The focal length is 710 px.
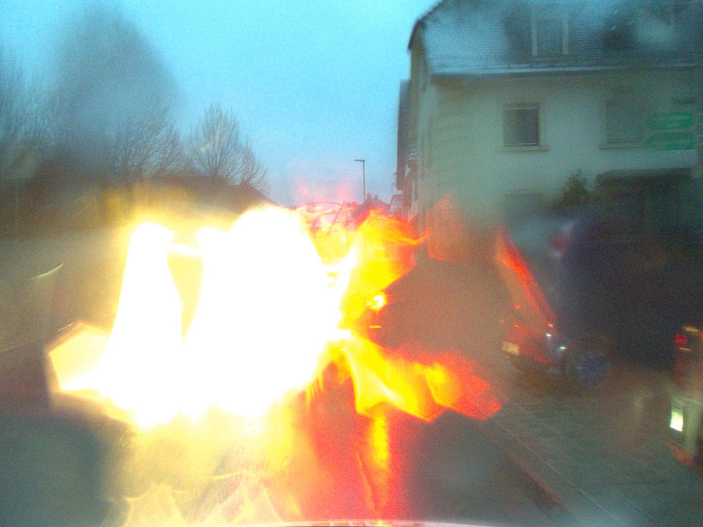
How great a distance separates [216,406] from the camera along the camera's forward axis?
7.44 m

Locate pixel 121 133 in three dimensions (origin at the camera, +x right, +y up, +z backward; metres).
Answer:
(-10.74, 5.78, -32.74)

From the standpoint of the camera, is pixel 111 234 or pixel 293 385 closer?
pixel 293 385

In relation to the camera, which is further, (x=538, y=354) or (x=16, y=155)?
(x=16, y=155)

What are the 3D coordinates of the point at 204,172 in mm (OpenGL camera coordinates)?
(-11399, 6740, -54660)

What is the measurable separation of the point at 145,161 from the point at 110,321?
1797 cm

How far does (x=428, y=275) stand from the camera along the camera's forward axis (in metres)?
24.8

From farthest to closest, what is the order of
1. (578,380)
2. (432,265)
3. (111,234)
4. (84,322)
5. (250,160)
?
(250,160)
(111,234)
(432,265)
(84,322)
(578,380)

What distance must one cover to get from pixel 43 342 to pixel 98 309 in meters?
6.81

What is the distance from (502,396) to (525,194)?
14965mm

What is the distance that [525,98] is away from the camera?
21659mm

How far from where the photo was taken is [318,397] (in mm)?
9485

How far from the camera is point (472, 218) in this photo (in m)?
21.7

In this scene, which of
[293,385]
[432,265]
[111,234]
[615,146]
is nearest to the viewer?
[293,385]

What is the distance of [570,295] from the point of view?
7.63 metres

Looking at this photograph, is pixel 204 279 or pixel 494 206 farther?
pixel 494 206

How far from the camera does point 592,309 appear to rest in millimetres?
7615

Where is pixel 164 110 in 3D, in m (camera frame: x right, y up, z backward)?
(-8.78, 6.83, -33.05)

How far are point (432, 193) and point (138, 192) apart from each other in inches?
531

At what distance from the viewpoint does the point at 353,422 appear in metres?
9.65

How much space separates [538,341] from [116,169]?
88.1 feet

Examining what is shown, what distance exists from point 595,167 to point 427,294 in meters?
6.23

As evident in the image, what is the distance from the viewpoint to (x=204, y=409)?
7.30 meters
